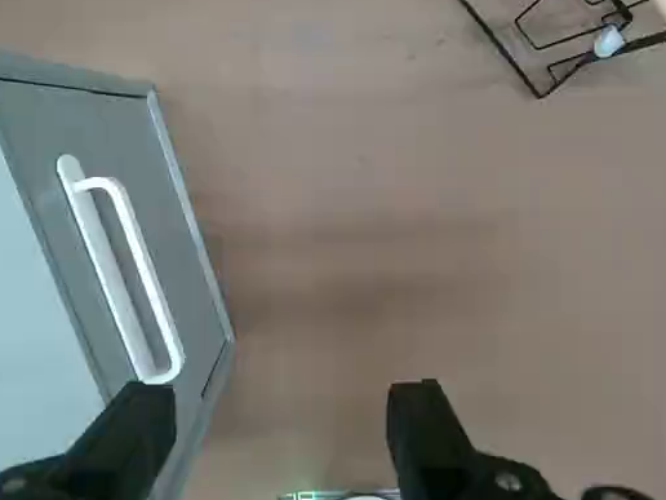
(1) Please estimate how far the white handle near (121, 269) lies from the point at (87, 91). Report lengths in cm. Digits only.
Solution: 16.3
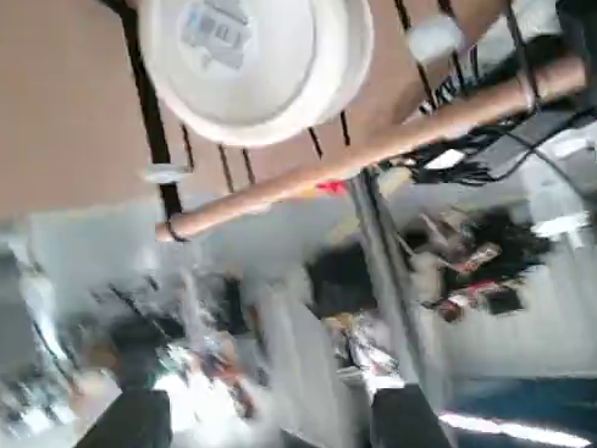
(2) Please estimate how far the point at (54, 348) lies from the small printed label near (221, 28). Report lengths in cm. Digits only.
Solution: 609.9
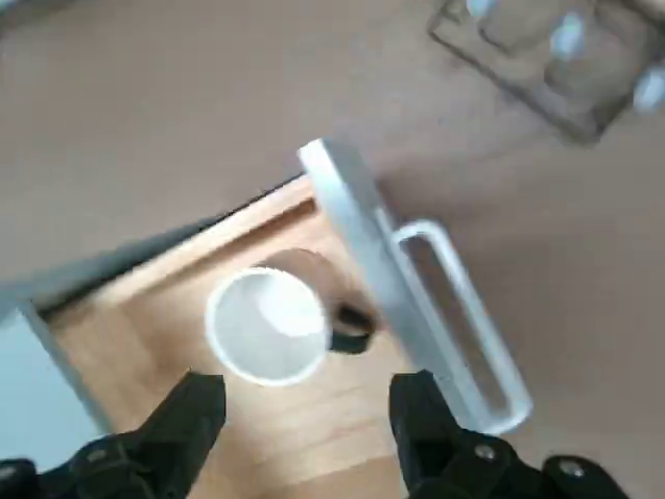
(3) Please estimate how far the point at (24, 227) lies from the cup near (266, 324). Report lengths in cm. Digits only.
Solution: 52.7
